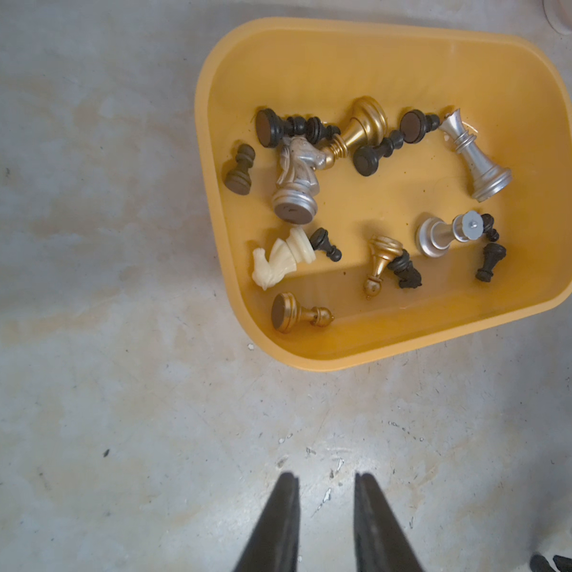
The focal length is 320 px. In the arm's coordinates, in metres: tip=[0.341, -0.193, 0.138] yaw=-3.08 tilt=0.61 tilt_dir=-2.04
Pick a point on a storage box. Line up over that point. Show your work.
Storage box: pixel (394, 64)
Going straight down, the gripper lands at: (252, 389)
Error right in the image ≈ 0.077 m
Error up in the image ≈ 0.188 m
Image right, in the arm's axes = (cos(yaw), sin(yaw)) = (cos(-3.08), sin(-3.08)) = (-0.998, -0.062)
Image up, in the arm's axes = (-sin(yaw), cos(yaw)) = (0.062, -0.998)
Move = error right × image right + error up × image up = 0.077 × (-0.998, -0.062) + 0.188 × (0.062, -0.998) = (-0.065, -0.192) m
Target = tip + move = (0.341, -0.193) + (-0.065, -0.192) = (0.276, -0.385) m
Distance to move = √((-0.065)² + (-0.192)²) = 0.203 m
Already lined up (within 0.02 m)? 0.203 ≥ 0.02, so no
